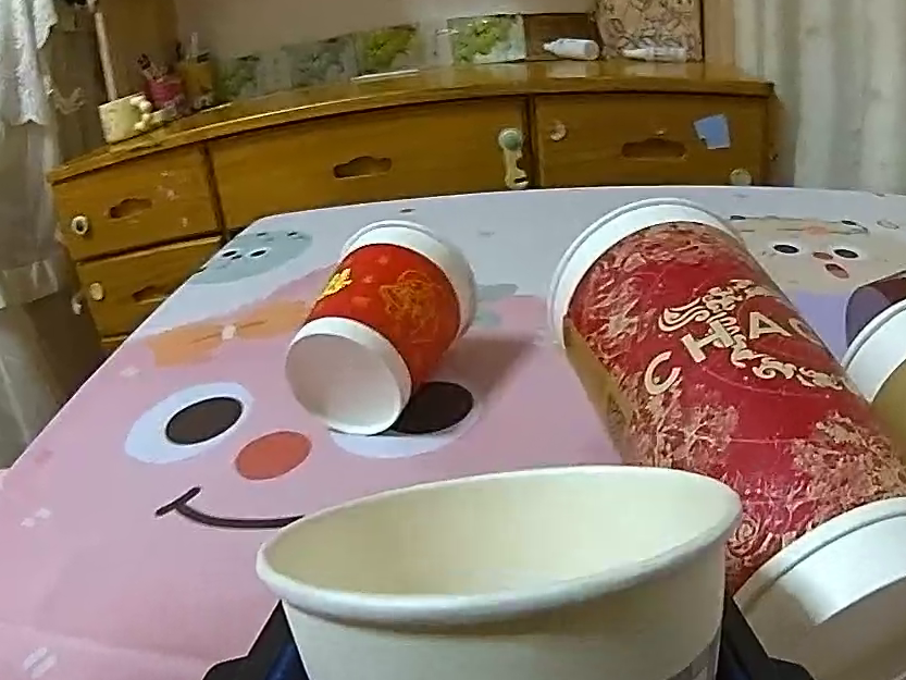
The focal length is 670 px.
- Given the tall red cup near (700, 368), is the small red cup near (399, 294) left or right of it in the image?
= left
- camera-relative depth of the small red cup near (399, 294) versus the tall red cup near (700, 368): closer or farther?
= farther
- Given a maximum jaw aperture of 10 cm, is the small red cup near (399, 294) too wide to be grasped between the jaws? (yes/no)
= no
